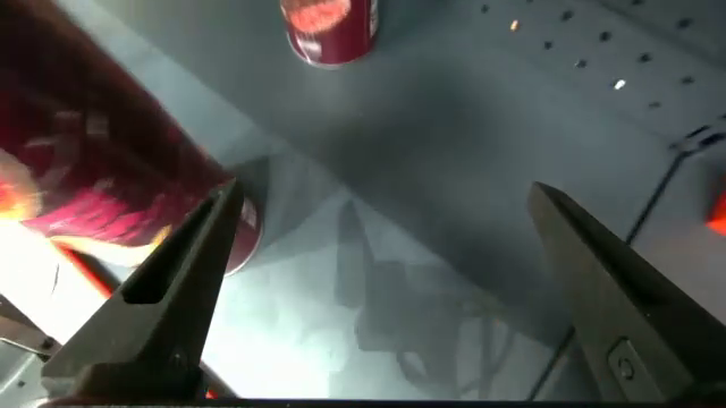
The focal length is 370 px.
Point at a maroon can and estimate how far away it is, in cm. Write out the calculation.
Pixel: (331, 24)
Edges: (288, 34), (373, 34)
Span in the image = 373 - 288 = 85 px
Actual span ≈ 5.9 cm
Distance = focal length × actual span / span in the image = 370 × 5.9 / 85 = 25.7 cm
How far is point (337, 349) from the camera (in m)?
0.240
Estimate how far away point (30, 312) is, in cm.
23.6
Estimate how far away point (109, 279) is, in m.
0.238
